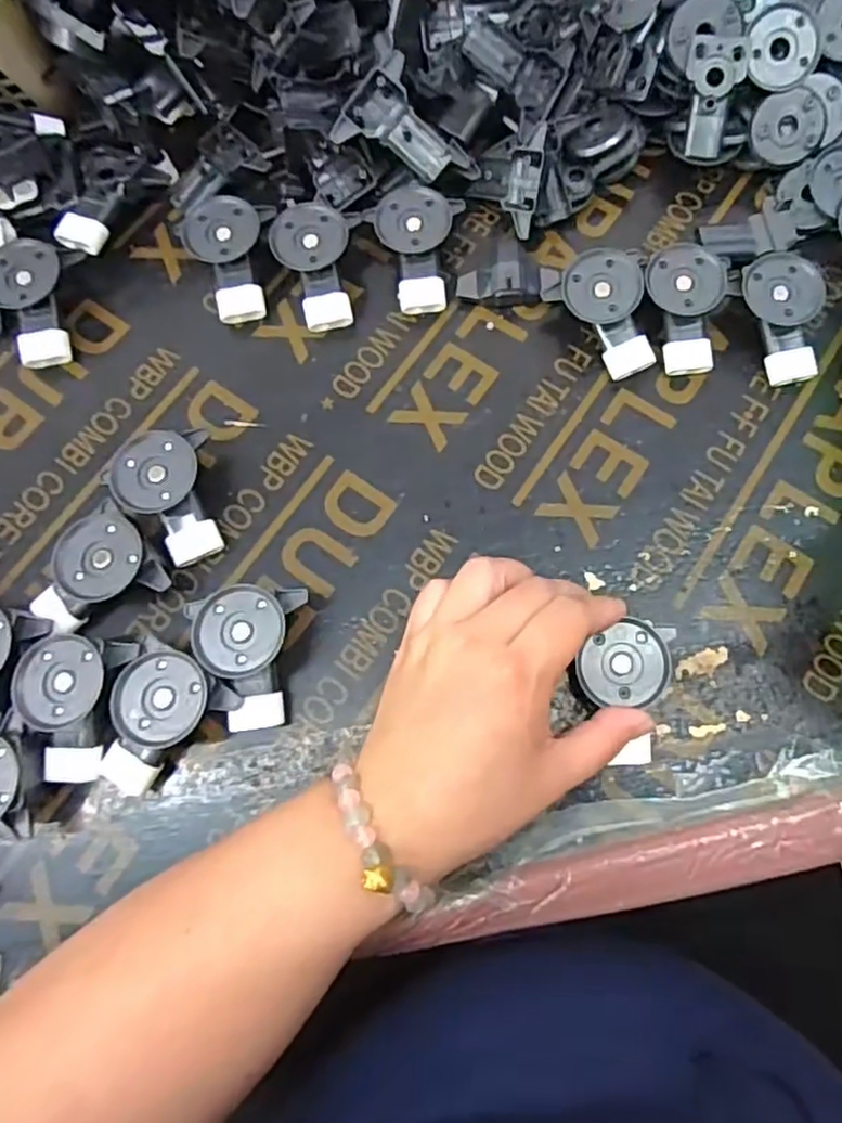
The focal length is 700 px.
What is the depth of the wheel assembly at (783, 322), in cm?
38.9
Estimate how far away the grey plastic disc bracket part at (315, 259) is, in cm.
40.2
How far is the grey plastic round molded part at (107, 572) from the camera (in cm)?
35.4
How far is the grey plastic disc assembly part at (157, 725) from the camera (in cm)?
33.1
